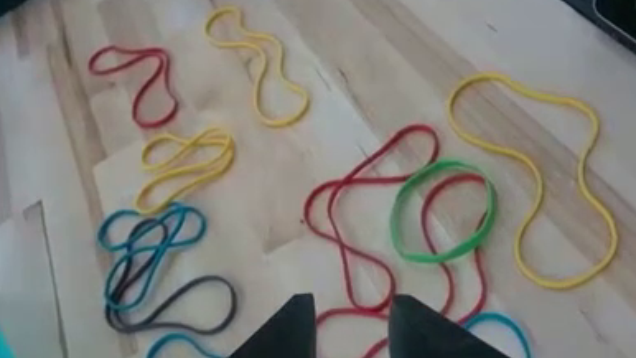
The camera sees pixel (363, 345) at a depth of 10 in.
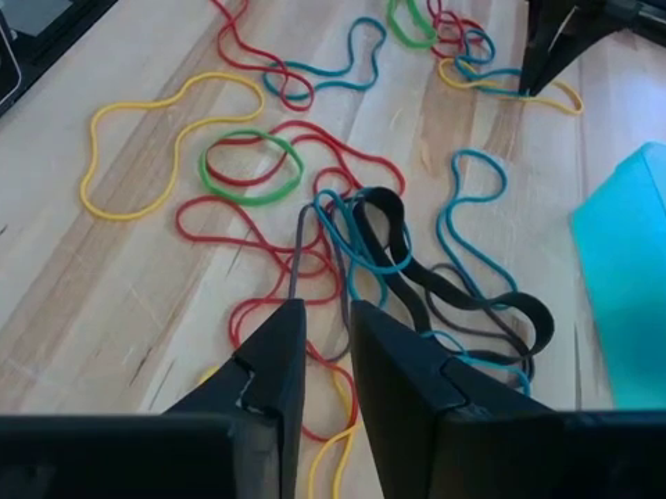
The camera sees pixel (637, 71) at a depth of 19 in.
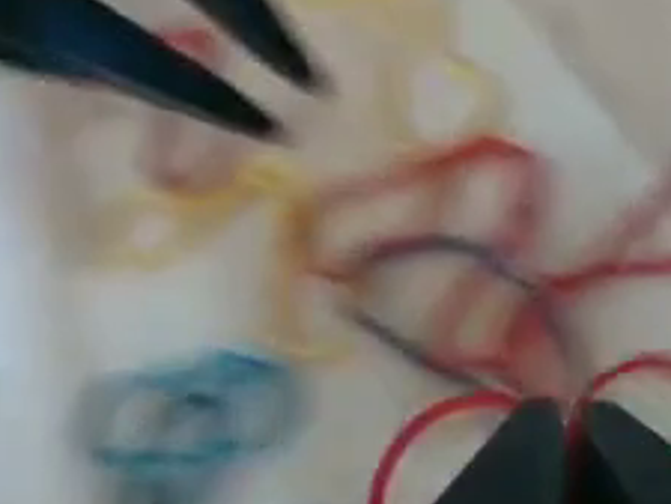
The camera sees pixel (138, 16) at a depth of 17 in.
